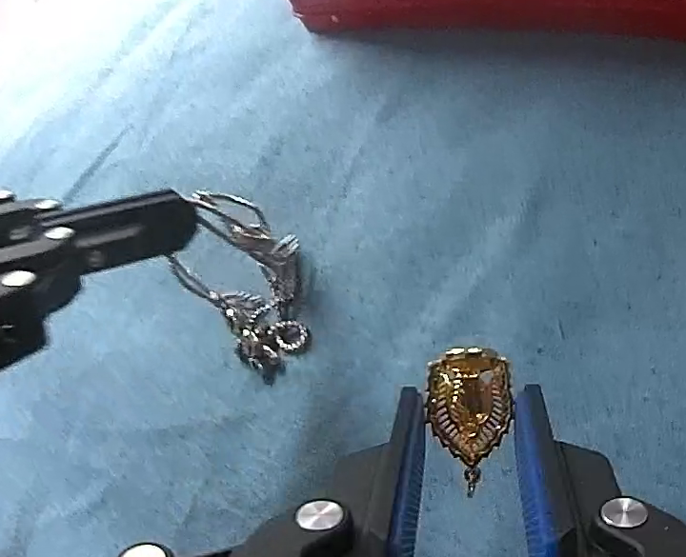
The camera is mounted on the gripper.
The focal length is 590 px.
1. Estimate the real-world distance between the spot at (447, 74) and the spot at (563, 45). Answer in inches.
Estimated: 2.0 in.
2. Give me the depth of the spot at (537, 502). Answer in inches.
3.2 in or so.
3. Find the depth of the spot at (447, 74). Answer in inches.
That's 9.2 in.
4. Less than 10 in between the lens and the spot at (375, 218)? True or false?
true
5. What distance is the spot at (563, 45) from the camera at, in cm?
The spot at (563, 45) sits about 21.4 cm away.
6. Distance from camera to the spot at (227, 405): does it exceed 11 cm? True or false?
true
